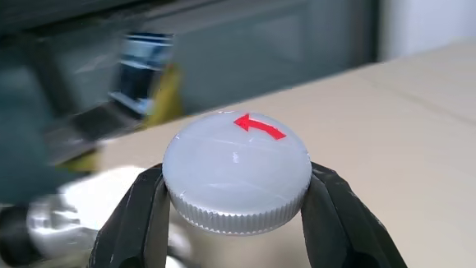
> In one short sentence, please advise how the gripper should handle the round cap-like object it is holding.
The gripper should hold it firmly by its ridged rim and keep it level.
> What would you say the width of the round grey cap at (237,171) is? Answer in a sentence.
The round grey cap at (237,171) is roughly 5 cm across.
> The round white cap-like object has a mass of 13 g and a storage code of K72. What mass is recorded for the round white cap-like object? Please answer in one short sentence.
The recorded mass is 13 g.
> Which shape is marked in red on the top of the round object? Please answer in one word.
Arrow
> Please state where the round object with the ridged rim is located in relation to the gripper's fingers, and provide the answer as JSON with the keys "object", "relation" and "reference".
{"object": "round object with ridged rim", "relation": "between", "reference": "gripper fingers"}
